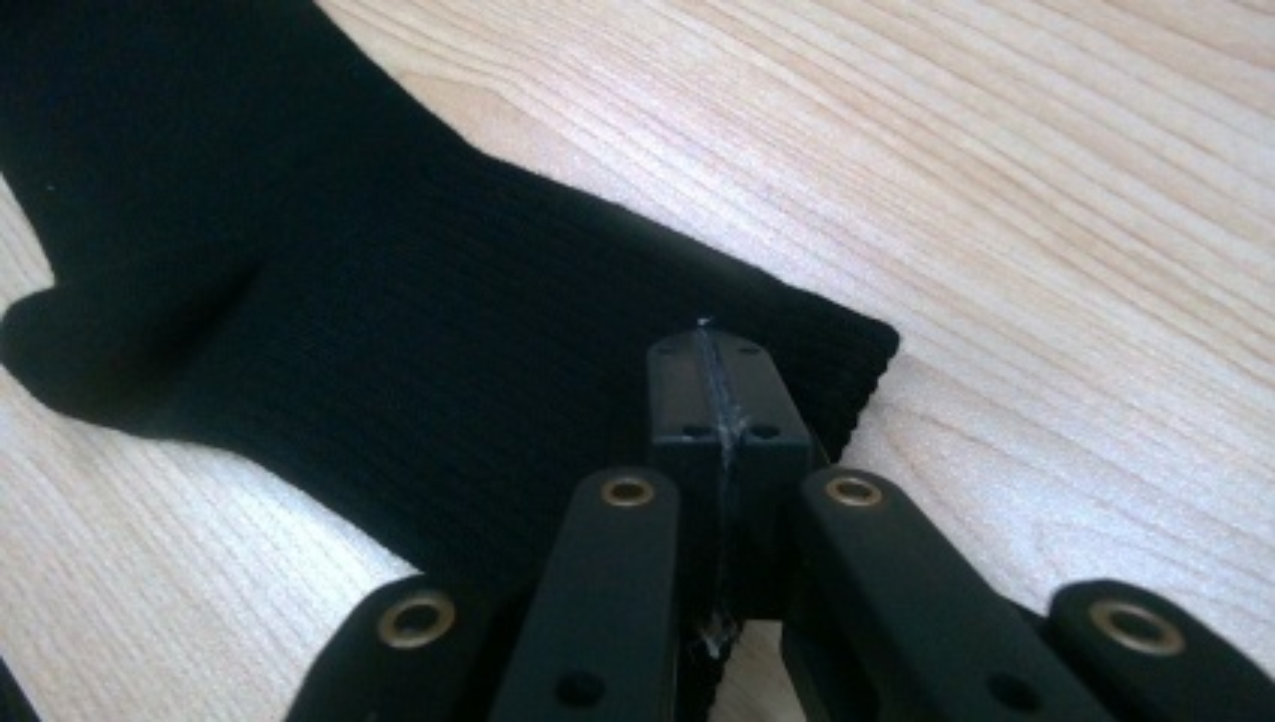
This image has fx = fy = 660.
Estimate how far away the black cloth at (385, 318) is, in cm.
13.4
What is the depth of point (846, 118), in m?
0.138
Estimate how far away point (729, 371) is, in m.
0.091
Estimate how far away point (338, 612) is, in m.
0.108
